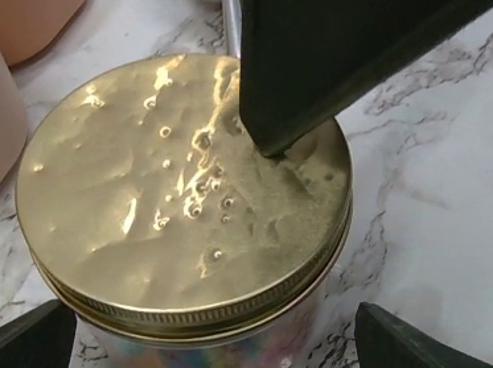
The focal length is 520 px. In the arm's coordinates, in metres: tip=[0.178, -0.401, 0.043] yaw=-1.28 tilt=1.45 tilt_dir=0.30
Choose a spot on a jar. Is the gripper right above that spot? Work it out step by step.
Jar: pixel (177, 194)
Going straight down, the gripper lands at: (209, 318)
Offset right in the image ≈ -0.005 m
Offset up in the image ≈ 0.013 m
Image right, in the arm's axes = (cos(yaw), sin(yaw)) = (cos(-1.28), sin(-1.28)) = (0.287, -0.958)
Image up, in the arm's axes = (-sin(yaw), cos(yaw)) = (0.958, 0.287)
Move = offset right · image right + offset up · image up = -0.005 · (0.287, -0.958) + 0.013 · (0.958, 0.287) = (0.011, 0.009) m
Goal = tip + move = (0.178, -0.401) + (0.011, 0.009) = (0.189, -0.392) m
Length of the move = √(0.011² + 0.009²) = 0.014 m
Lined up (within 0.02 m)? 0.014 < 0.02, so yes
